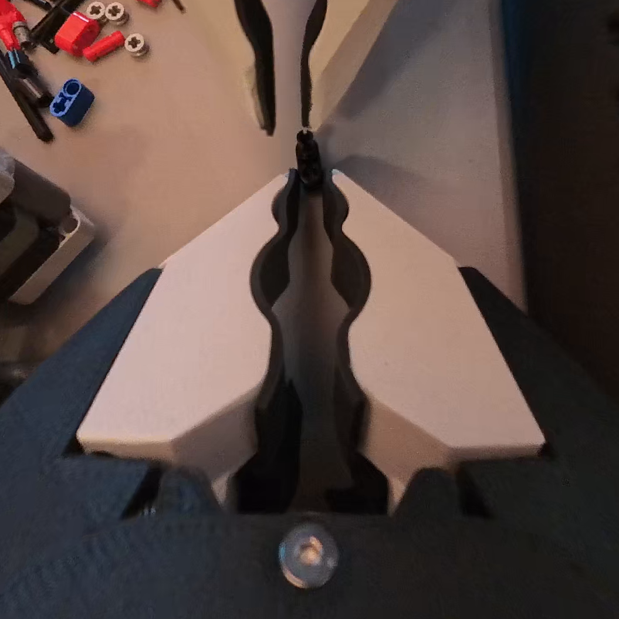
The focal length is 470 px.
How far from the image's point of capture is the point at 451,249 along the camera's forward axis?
0.143 m

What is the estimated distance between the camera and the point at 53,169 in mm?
160

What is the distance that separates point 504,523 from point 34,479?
0.058m

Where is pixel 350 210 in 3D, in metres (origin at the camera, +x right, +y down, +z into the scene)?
(0.010, -0.025, 0.110)

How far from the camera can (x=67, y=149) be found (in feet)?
0.526

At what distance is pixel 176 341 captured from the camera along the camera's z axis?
0.081m

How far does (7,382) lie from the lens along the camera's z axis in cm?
14.8

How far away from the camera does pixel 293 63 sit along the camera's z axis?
0.152 metres

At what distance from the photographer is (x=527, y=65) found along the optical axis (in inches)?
5.16

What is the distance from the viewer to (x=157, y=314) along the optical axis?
8.6cm

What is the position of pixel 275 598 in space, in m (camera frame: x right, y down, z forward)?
(-0.003, 0.027, 0.052)

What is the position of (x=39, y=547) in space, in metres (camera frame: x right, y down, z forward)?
(-0.030, 0.026, 0.059)

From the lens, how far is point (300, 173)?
14.1 cm
